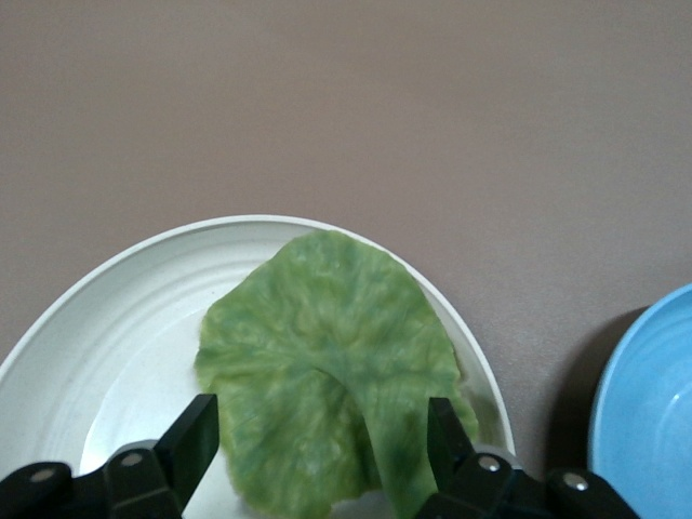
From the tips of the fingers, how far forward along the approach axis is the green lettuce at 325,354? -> 1.3 centimetres
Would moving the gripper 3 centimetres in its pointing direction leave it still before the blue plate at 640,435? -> nope
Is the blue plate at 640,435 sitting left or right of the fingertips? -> right
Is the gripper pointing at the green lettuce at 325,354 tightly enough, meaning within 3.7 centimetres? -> yep
